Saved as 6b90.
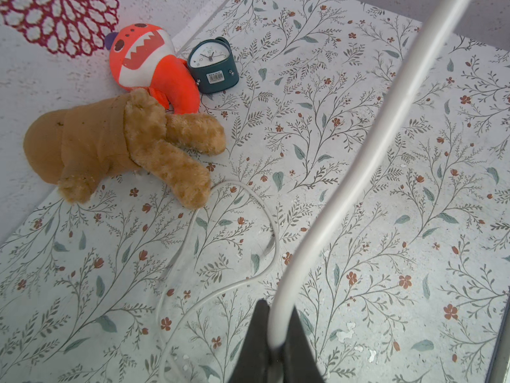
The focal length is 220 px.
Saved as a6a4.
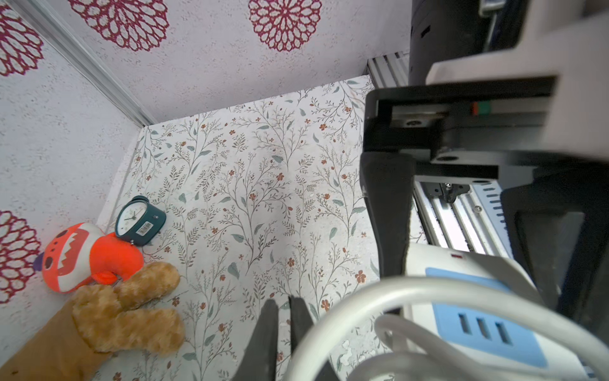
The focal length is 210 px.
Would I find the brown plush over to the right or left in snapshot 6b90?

Left.

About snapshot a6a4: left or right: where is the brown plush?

Left.

